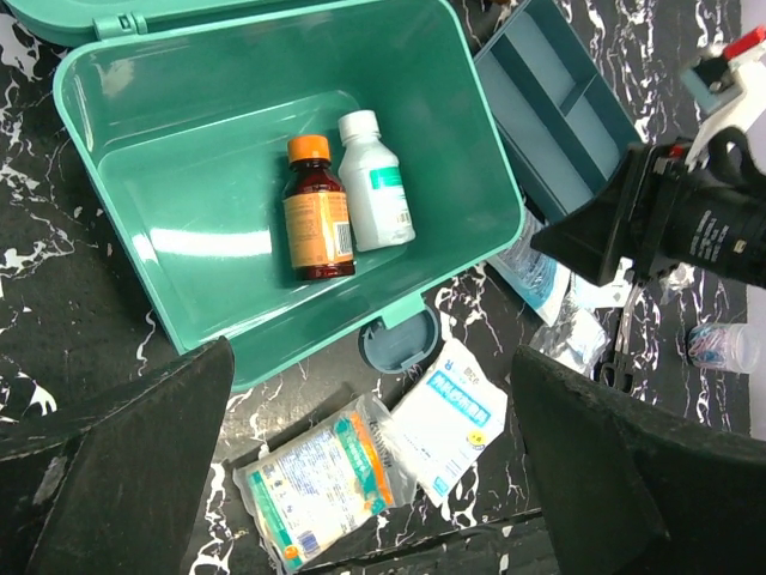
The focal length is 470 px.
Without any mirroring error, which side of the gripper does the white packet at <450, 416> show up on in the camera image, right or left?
right
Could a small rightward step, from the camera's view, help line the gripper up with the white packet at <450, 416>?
yes
